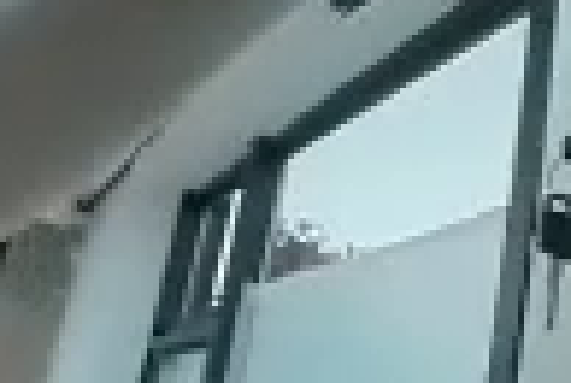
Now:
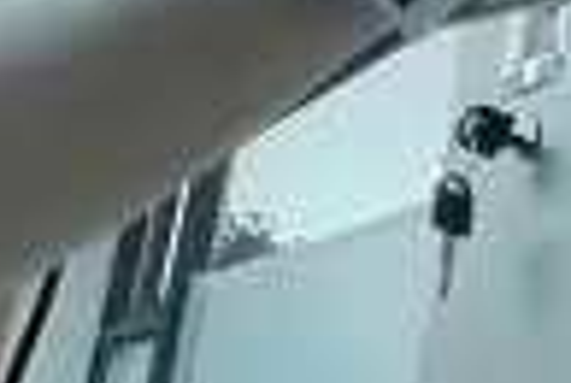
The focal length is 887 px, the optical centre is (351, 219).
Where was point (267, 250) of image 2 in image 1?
[320, 260]
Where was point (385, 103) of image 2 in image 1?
[441, 108]
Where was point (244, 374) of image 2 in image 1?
out of view
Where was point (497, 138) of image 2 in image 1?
out of view
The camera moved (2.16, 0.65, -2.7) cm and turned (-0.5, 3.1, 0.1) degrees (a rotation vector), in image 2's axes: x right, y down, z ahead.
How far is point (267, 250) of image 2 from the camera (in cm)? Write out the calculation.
Match in image 1: (320, 260)
Lens distortion: small
With the camera's turn undone = (320, 260) rotated by (0.5, -3.1, -0.1) degrees = (272, 252)
Parallax in x = 272 - 267 = 5 px, too small to triangulate
Depth ~ 278.6 cm
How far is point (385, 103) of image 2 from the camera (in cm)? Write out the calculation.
Match in image 1: (441, 108)
Lens distortion: small
With the camera's turn undone = (441, 108) rotated by (0.5, -3.1, -0.1) degrees = (393, 100)
Parallax in x = 393 - 385 = 8 px, too small to triangulate
Depth ~ 237.4 cm
